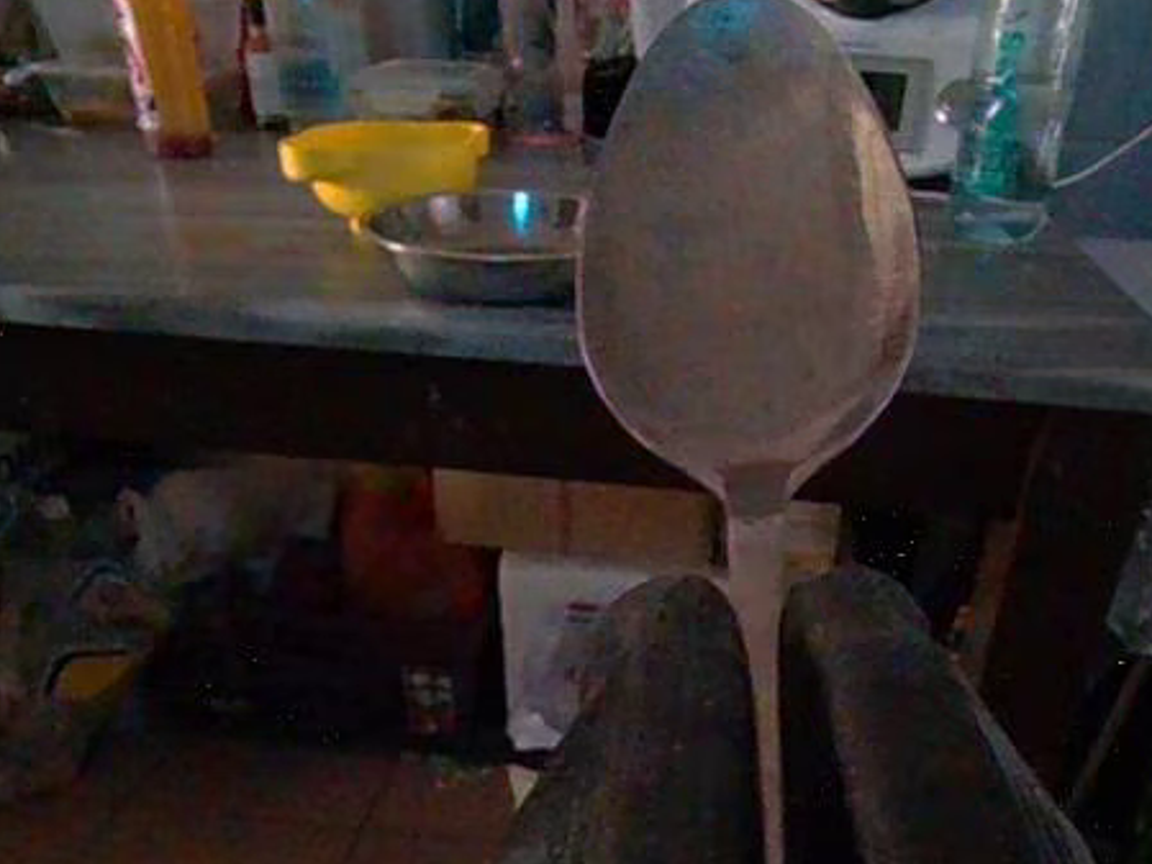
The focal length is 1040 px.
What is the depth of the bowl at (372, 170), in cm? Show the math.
Physical size: about 10.8 cm
Edge pixels: (283, 170), (475, 170)
Apparent size = 475 - 283 = 192 px
Depth = focal length * physical size / apparent size = 1040 * 10.8 / 192 = 58.5 cm
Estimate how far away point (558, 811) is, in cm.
6.7
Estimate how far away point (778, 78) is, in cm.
12.3
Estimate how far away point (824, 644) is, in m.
0.081
